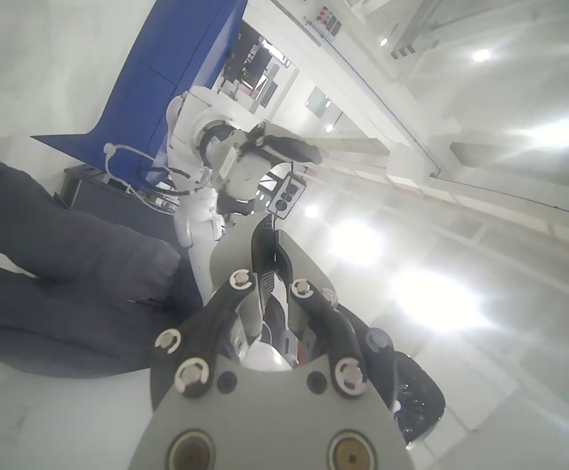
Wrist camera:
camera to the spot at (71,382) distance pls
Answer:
~10.2 in
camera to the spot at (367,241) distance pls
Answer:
~214.1 in
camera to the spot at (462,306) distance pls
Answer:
~153.4 in
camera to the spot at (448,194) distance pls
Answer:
~170.0 in
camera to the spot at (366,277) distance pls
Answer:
~203.9 in
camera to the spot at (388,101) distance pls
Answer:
~161.4 in
